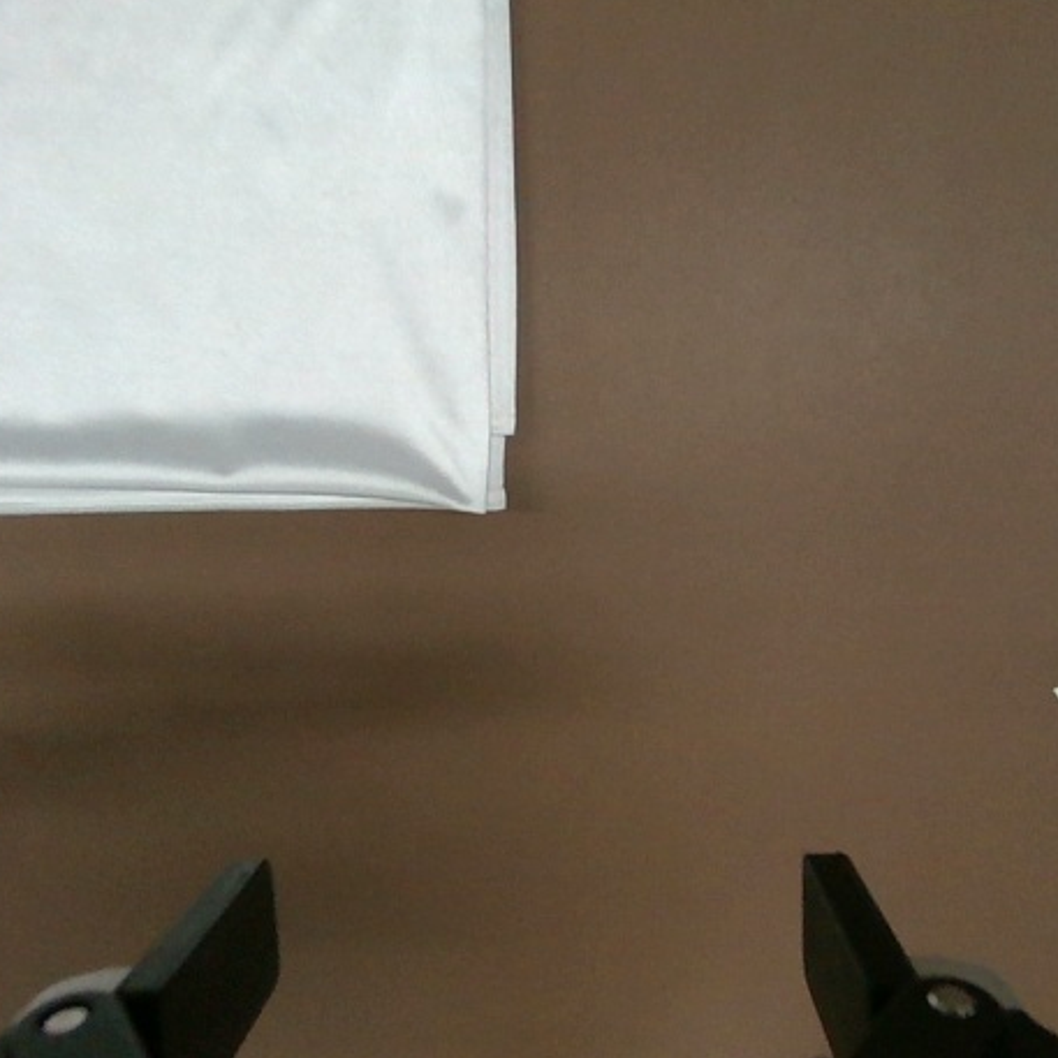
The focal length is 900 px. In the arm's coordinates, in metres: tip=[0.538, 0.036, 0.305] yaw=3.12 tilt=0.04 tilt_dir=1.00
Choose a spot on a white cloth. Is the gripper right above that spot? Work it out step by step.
White cloth: at (186, 228)
Going straight down, the gripper lands at: (585, 569)
Error right in the picture ≈ -0.195 m
Error up in the picture ≈ 0.175 m
Picture right, in the arm's axes = (cos(yaw), sin(yaw)) = (cos(3.12), sin(3.12)) = (-1.000, 0.022)
Picture up, in the arm's axes = (-sin(yaw), cos(yaw)) = (-0.022, -1.000)
Move = error right * picture right + error up * picture up = -0.195 * (-1.000, 0.022) + 0.175 * (-0.022, -1.000) = (0.191, -0.179) m
Target = tip + move = (0.538, 0.036) + (0.191, -0.179) = (0.729, -0.143) m
Length of the move = sqrt(0.191^2 + (-0.179)^2) = 0.262 m
Lined up (within 0.02 m)? 0.262 >= 0.02, so no
